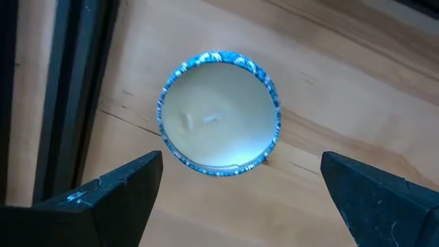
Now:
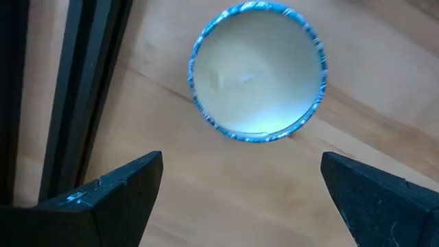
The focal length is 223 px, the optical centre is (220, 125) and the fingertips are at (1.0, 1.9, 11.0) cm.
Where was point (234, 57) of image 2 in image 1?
[198, 101]
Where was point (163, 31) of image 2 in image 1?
[137, 80]
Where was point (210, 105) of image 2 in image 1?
[181, 144]
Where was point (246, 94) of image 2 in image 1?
[213, 132]
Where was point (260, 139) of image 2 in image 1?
[230, 172]
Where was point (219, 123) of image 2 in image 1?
[192, 159]
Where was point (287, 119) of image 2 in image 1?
[252, 152]
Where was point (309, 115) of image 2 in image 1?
[271, 148]
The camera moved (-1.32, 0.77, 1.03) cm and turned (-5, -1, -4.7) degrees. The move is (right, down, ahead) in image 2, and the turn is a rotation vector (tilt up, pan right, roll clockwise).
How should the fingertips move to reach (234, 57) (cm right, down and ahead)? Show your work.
In image 1: (198, 101)
Lens distortion: small
Without the rotation = (198, 101) rotated by (5, 1, 4.7) degrees = (205, 80)
Disparity in x = 205 - 234 = -29 px
Pixels from centre = 205 - 220 = -15 px
Depth = (focal length × move right - pixels from centre × move ahead) / disparity = (223 × (-1.32) - (-15) × 1.03) / (-29) = (-294.36 - (-15.45)) / (-29) = -278.91 / (-29) = 9.6 cm
Right of the camera = (x - centre x) × depth / focal length = (234 - 220) × 9.6 / 223 = 0.6 cm
Down from the camera = (y - centre y) × depth / focal length = (57 - 125) × 9.6 / 223 = -2.9 cm
Offset = (right, down, depth) - fingertips = (0.6, -2.9, 9.6) - (1.0, 1.9, 11.0) = (-0.4, -4.8, -1.4) cm
Between the fingers? no
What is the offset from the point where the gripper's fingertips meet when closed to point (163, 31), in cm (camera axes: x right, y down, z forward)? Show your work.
In image 1: (137, 80)
Lens distortion: small
Without the rotation = (137, 80) rotated by (5, 1, 4.7) degrees = (144, 53)
Disparity in y = 53 - 31 = 22 px
Pixels from centre = 53 - 125 = -72 px
Depth = (focal length × move down - pixels from centre × move ahead) / disparity = (223 × 0.77 - (-72) × 1.03) / 22 = (171.71 - (-74.16)) / 22 = 245.87 / 22 = 11.2 cm
Right of the camera = (x - centre x) × depth / focal length = (163 - 220) × 11.2 / 223 = -2.9 cm
Down from the camera = (y - centre y) × depth / focal length = (31 - 125) × 11.2 / 223 = -4.7 cm
Offset = (right, down, depth) - fingertips = (-2.9, -4.7, 11.2) - (1.0, 1.9, 11.0) = (-3.9, -6.6, 0.2) cm
Between the fingers? no
